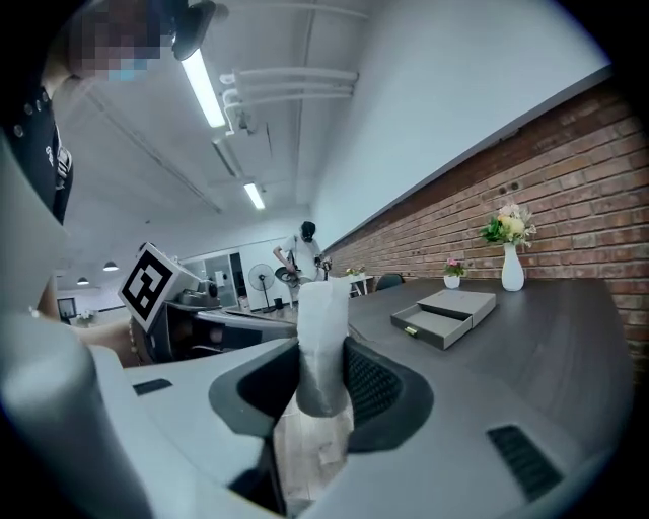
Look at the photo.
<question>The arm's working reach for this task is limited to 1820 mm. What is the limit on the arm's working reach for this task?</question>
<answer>The arm's working reach is limited to 1820 mm.</answer>
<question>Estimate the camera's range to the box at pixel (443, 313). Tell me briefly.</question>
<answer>Roughly 0.44 m from the viewpoint.</answer>
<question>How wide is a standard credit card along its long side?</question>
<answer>A standard credit card is about 85.6 mm along its long side.</answer>
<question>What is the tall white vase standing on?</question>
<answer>The dark table</answer>
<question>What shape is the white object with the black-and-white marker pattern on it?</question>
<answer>A cube</answer>
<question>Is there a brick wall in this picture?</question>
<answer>Yes, there is a brick wall on the right side.</answer>
